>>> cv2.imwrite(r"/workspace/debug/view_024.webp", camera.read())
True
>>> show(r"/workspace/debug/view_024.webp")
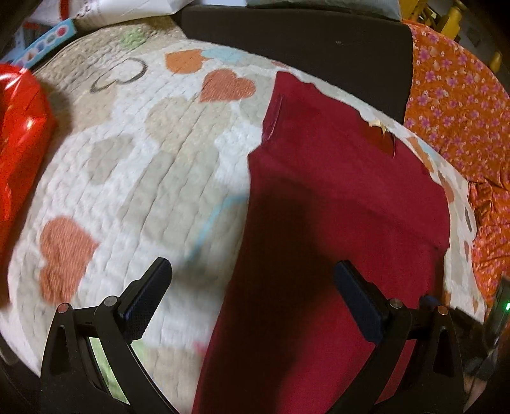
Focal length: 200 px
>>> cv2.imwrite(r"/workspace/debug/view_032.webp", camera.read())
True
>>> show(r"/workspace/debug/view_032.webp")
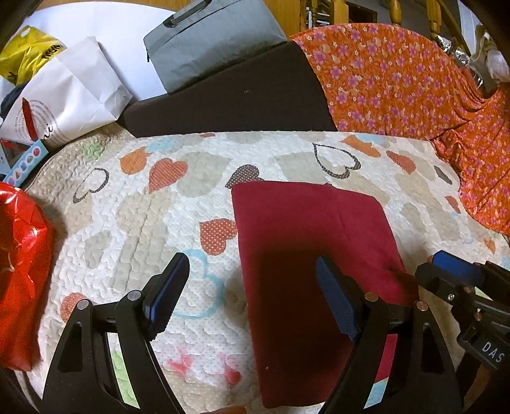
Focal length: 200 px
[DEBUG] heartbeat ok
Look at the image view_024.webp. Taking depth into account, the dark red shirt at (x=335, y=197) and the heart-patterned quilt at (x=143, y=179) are 22 cm apart.
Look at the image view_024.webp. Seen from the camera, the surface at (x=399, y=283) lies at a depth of 19 cm.
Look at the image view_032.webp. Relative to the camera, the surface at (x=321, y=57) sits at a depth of 36 cm.
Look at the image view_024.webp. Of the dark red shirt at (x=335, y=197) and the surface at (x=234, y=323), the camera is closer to the surface at (x=234, y=323).
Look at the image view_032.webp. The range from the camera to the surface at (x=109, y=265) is 21 cm.
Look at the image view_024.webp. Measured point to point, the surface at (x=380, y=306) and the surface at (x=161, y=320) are 16 cm apart.
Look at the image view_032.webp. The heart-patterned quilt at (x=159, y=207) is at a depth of 30 cm.
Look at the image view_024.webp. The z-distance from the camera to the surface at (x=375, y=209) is 23 cm.
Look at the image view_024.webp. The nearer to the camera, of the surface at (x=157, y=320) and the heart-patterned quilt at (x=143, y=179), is the surface at (x=157, y=320).
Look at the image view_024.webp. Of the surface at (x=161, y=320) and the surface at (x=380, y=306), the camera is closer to the surface at (x=380, y=306).
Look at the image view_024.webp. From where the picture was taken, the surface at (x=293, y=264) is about 18 cm away.
